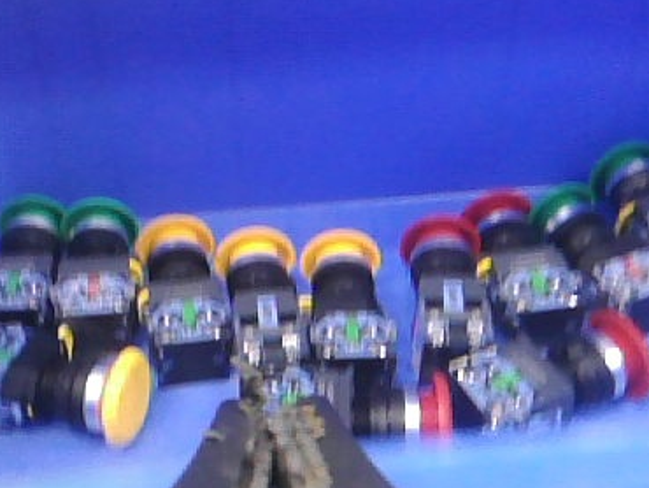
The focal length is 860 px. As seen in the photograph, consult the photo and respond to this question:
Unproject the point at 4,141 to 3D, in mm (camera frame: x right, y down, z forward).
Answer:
(-158, -51, 418)

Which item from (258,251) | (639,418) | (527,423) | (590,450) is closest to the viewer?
(590,450)

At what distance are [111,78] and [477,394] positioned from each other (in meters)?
0.226

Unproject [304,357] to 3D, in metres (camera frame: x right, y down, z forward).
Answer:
(-0.008, 0.047, 0.355)

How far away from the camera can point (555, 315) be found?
0.381 meters

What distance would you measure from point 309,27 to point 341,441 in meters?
0.332

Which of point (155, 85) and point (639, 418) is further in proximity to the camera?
point (155, 85)

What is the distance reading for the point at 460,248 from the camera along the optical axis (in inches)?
15.73

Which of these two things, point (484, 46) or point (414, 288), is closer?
point (414, 288)

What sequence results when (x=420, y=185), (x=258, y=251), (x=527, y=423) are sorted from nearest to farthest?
(x=527, y=423) < (x=258, y=251) < (x=420, y=185)

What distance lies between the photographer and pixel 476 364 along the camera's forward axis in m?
0.349

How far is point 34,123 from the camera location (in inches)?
16.47

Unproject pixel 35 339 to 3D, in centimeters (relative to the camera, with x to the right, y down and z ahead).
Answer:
(-11.9, 4.0, 34.9)

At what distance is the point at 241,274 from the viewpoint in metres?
0.383

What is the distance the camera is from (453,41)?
42.8 cm

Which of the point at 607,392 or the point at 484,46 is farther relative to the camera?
the point at 484,46

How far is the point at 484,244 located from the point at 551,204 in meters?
0.042

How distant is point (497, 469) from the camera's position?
0.458ft

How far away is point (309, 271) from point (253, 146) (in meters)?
0.080

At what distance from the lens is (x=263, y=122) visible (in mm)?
439

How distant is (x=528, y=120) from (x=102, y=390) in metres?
0.265

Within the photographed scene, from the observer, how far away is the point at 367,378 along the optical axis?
357 mm
